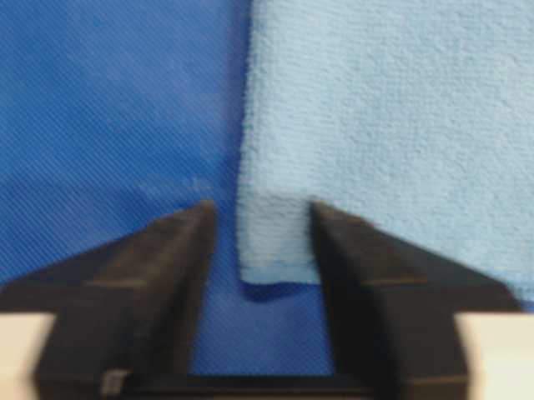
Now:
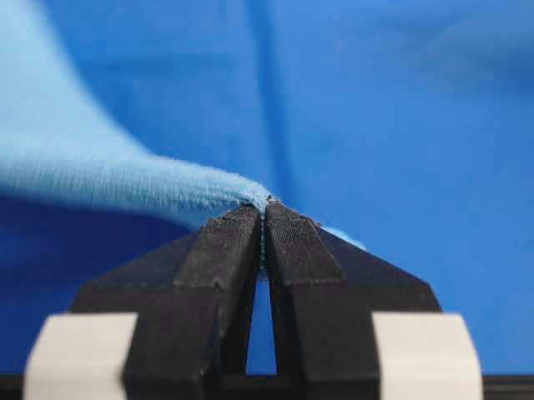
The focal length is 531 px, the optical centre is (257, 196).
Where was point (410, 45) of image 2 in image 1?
out of view
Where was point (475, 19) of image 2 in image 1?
out of view
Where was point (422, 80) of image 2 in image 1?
out of view
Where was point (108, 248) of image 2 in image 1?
out of view
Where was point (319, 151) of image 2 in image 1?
out of view
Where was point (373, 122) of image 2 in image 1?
out of view
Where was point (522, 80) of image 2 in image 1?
out of view
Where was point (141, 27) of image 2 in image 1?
out of view
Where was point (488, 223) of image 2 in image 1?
out of view
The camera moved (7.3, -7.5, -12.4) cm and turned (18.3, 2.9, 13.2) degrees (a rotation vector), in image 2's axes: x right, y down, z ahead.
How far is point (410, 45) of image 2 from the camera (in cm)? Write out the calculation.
In image 1: out of view, so can't triangulate
Depth by eye: about 35.2 cm
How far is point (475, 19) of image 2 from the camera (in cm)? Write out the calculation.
In image 1: out of view, so can't triangulate
Depth by eye: about 35.8 cm
